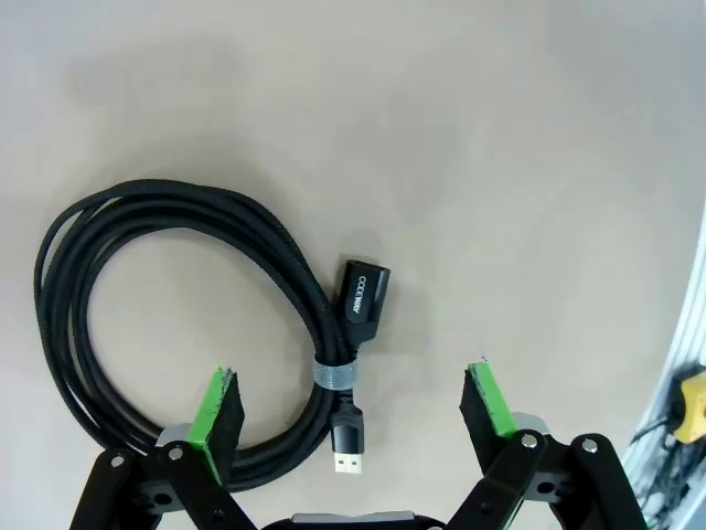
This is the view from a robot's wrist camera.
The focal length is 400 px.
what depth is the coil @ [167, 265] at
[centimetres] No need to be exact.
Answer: It's 16 centimetres away.
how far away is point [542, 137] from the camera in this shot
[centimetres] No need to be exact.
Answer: 16 centimetres or so.
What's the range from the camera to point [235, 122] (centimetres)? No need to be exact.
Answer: Roughly 15 centimetres from the viewpoint.
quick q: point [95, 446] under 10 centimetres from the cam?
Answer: no
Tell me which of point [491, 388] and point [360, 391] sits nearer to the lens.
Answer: Point [491, 388] is nearer the lens.
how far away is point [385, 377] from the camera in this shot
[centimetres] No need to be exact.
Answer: Roughly 18 centimetres.
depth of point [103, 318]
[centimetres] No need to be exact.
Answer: Roughly 16 centimetres.
